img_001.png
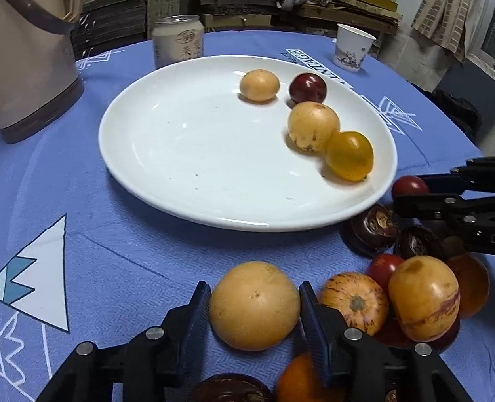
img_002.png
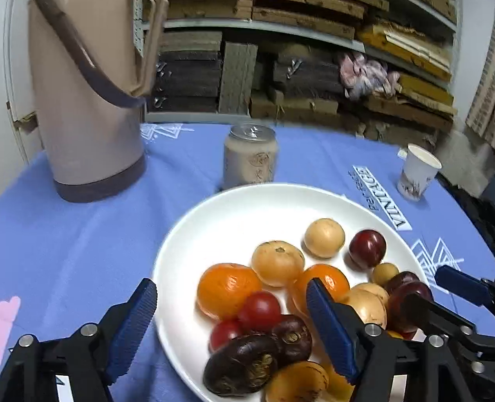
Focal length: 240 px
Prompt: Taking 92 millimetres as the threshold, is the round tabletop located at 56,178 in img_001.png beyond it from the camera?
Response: Yes.

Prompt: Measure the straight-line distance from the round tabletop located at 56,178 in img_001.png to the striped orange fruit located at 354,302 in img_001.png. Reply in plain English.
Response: Just about 256 millimetres.

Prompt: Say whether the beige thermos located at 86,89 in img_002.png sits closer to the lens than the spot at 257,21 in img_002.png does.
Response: Yes.

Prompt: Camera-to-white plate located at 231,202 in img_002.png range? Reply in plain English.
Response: 255 millimetres from the camera.

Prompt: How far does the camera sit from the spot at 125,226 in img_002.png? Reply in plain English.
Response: It's 251 millimetres away.

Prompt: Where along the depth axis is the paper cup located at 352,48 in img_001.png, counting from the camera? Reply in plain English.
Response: Approximately 347 millimetres.

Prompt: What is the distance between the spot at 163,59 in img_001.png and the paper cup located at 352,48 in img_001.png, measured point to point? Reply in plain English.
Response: Roughly 322 millimetres.

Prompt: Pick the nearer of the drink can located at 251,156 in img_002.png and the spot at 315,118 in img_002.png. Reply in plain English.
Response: I'd say the drink can located at 251,156 in img_002.png.

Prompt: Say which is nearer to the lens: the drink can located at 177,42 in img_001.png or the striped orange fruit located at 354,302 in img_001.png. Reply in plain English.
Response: It's the striped orange fruit.

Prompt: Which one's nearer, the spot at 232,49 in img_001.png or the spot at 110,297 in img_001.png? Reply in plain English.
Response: I'd say the spot at 110,297 in img_001.png.

